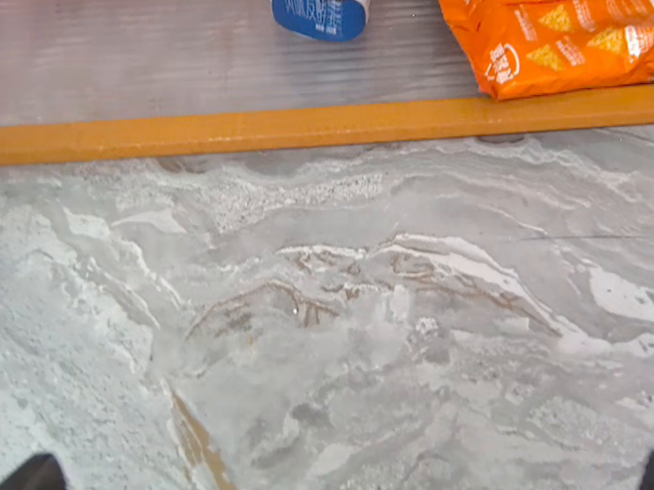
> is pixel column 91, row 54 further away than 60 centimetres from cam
no
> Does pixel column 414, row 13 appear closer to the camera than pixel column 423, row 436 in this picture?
no
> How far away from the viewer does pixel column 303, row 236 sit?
Pixel column 303, row 236 sits 29.5 centimetres from the camera.
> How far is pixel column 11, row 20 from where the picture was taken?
The camera depth at pixel column 11, row 20 is 41.0 centimetres.
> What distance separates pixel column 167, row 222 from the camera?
From the lens, pixel column 167, row 222 is about 30.6 centimetres away.
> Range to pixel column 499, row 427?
Measured from the camera, pixel column 499, row 427 is 24.0 centimetres away.
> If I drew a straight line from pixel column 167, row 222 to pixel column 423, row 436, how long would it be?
Going straight from pixel column 167, row 222 to pixel column 423, row 436 covers 15.7 centimetres.
